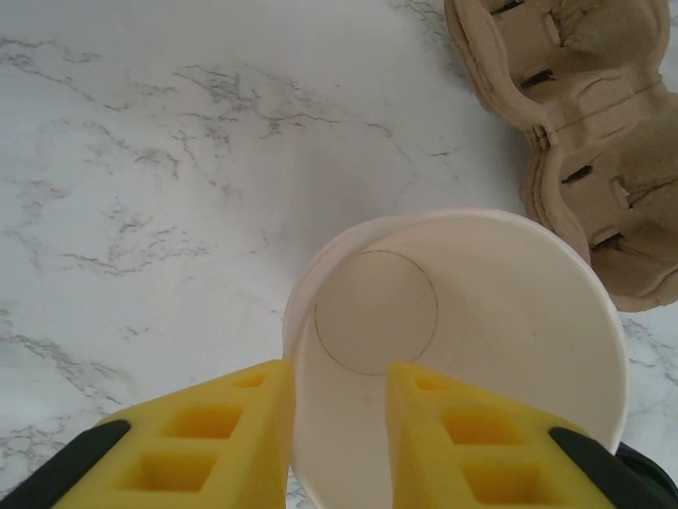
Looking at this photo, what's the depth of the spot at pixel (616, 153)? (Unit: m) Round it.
Somewhere near 0.25 meters.
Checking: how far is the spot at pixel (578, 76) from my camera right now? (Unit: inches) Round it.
The depth is 9 inches.
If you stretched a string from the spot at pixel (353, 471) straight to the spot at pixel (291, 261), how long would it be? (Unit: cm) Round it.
The distance is about 15 centimeters.
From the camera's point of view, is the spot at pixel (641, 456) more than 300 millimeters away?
no
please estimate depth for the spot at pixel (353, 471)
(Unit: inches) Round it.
Estimated at 5 inches.
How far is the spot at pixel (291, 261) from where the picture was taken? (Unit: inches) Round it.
Approximately 10 inches.
